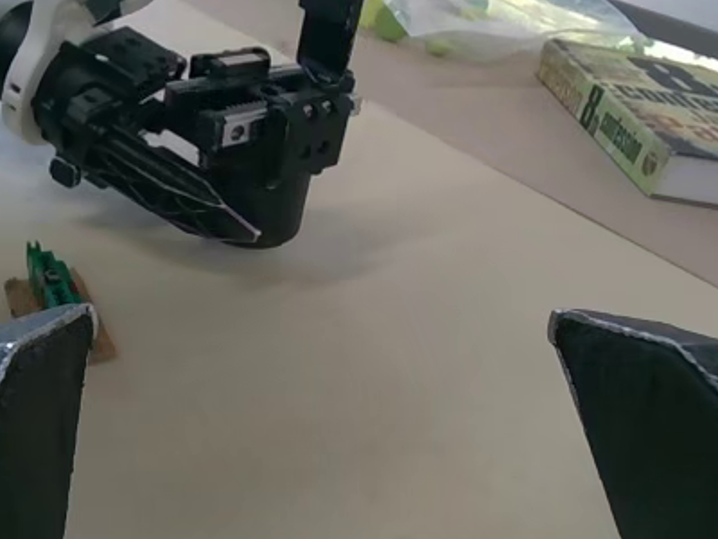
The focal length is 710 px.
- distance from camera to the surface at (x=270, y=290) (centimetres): 27.8
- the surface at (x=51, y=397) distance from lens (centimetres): 8.2
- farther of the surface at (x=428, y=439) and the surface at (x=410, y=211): surface at (x=410, y=211)
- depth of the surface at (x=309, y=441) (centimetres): 21.7
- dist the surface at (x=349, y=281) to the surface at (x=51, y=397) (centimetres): 21.8
